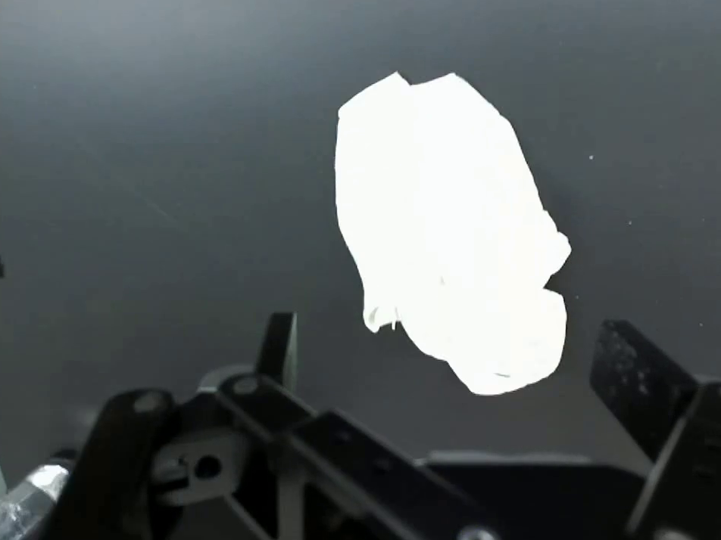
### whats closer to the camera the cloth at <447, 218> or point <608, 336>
point <608, 336>

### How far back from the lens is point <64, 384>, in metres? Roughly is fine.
0.63 metres

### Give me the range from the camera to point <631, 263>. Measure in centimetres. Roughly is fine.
45 centimetres

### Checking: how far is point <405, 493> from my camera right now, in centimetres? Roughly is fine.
8 centimetres

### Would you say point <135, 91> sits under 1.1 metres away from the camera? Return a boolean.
true

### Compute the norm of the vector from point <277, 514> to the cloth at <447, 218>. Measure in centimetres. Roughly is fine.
38 centimetres

